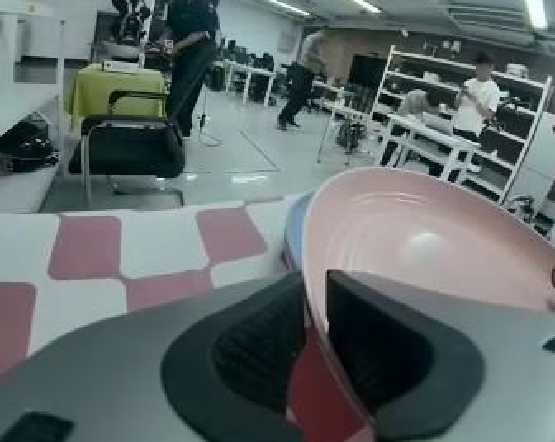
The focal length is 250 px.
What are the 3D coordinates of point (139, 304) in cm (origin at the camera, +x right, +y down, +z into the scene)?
(-10.6, 6.8, 18.8)

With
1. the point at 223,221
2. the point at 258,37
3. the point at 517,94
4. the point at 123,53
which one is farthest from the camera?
the point at 258,37

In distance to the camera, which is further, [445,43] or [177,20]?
[445,43]

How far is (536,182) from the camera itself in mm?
2362

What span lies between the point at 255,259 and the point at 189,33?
7.325 feet

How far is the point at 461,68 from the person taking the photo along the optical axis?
2.928m

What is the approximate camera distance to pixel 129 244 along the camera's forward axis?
0.757 ft

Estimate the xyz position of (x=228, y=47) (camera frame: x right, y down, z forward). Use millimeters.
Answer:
(-1192, -3727, 4566)

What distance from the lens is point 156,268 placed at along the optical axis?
22.0cm

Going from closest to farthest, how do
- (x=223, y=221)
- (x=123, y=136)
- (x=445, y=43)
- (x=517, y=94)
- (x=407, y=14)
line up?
1. (x=223, y=221)
2. (x=123, y=136)
3. (x=517, y=94)
4. (x=445, y=43)
5. (x=407, y=14)

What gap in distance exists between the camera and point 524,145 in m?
2.344

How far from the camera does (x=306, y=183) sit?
88.16 inches

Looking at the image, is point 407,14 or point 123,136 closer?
point 123,136

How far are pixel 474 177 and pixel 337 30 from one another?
4901 mm

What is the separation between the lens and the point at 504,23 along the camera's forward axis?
6.452 feet

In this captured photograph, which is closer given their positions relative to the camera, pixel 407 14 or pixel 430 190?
pixel 430 190

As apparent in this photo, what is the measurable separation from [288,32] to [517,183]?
18.390 feet

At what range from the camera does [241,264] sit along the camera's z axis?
24.7 cm

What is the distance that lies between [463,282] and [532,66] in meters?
4.886

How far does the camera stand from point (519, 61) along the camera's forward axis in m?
2.290

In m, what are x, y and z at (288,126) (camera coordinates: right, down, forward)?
(0.152, -1.524, 3.805)

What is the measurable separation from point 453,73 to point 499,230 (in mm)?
4824

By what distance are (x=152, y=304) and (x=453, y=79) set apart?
4.957m
